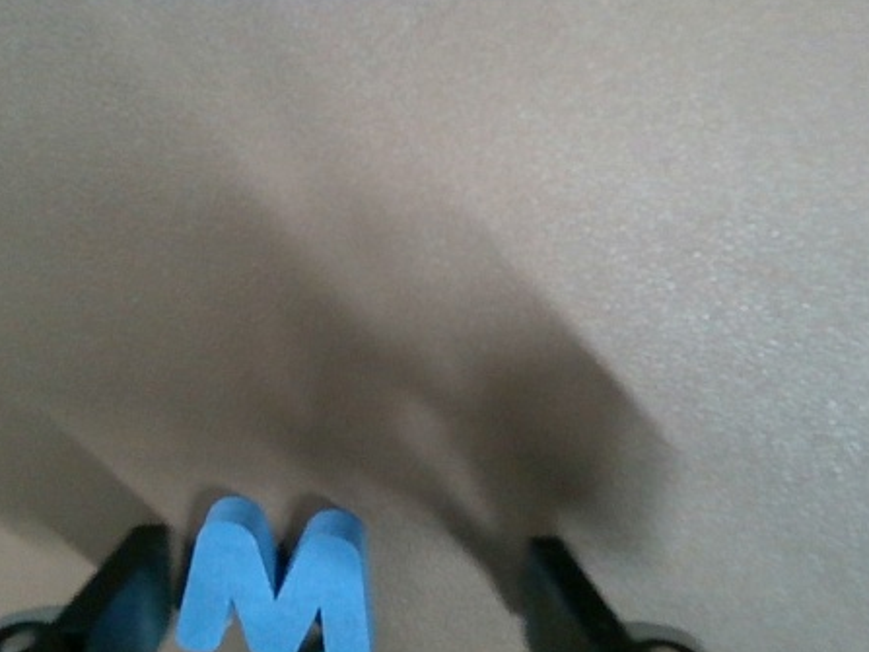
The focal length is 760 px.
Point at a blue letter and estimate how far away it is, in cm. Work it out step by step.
Position in the image: (234, 569)
Edges: (189, 571), (368, 594)
Span in pixels = √((368 − 189)² + (594 − 571)²) = 180 px
Actual span ≈ 3.4 cm
Distance from the camera = focal length × actual span ÷ span in pixels = 760 × 3.4 ÷ 180 = 14.4 cm
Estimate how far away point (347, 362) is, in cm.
13.5
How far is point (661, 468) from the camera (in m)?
0.138
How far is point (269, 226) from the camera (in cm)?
12.7
